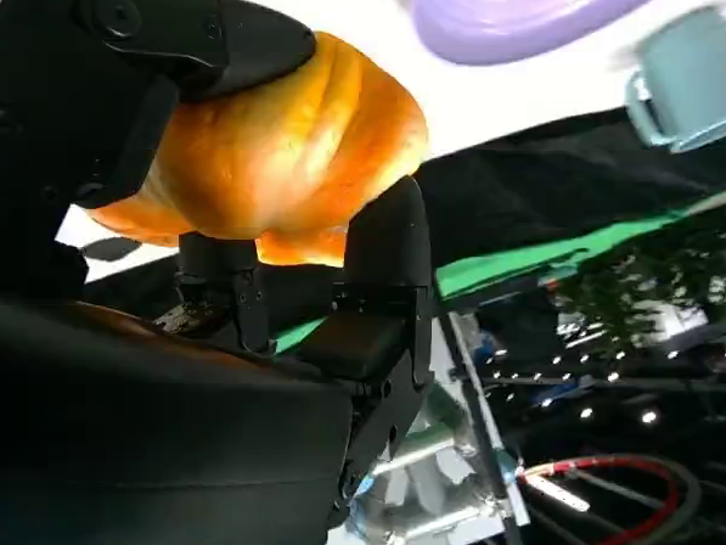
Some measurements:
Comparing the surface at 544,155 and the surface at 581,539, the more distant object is the surface at 581,539.
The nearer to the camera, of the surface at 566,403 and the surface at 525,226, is the surface at 525,226.
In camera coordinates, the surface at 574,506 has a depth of thirteen feet.
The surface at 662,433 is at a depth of fifteen feet.
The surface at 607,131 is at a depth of three feet.
